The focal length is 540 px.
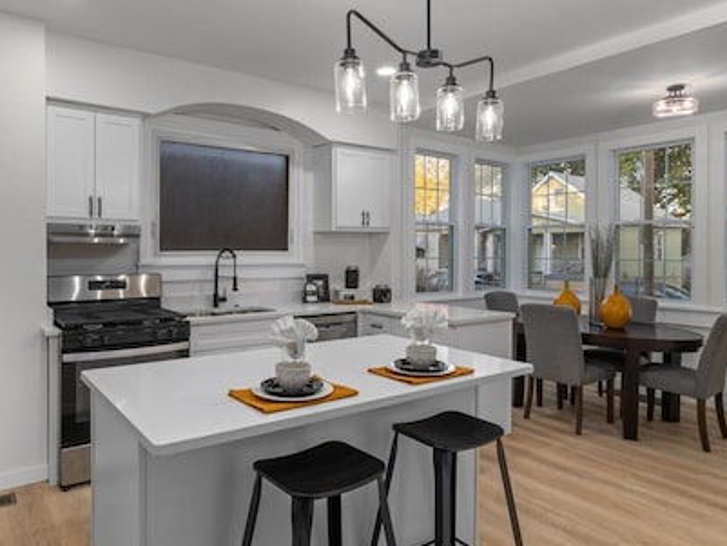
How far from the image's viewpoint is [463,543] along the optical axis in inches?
93.7

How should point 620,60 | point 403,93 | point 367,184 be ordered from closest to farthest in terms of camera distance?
1. point 403,93
2. point 620,60
3. point 367,184

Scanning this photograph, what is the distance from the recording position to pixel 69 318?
3.08 metres

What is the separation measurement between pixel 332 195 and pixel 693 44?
261 centimetres

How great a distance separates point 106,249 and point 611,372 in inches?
151

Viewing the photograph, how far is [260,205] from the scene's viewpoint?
4.52 m

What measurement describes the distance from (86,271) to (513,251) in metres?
4.58

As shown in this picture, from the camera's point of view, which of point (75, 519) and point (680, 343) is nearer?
point (75, 519)

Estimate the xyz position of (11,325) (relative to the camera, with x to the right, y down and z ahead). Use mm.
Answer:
(-1980, 295, 2898)

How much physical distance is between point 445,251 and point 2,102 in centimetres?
425

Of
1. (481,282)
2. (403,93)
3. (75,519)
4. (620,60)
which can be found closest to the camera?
(403,93)

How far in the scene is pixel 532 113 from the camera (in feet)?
15.5

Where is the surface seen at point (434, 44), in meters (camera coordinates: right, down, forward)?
(0.43, -1.44, 3.42)

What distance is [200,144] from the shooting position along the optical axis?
413 cm

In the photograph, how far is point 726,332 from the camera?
3873 millimetres

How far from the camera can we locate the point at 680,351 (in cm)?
397

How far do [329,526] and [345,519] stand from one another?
117 mm

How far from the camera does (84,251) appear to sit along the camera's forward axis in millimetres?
3523

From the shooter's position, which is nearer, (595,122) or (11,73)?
(11,73)

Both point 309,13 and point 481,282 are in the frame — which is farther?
point 481,282

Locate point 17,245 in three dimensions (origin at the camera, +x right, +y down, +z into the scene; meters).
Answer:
(-1.95, -0.15, 2.89)

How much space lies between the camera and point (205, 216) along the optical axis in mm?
4213

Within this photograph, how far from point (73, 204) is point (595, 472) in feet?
11.8
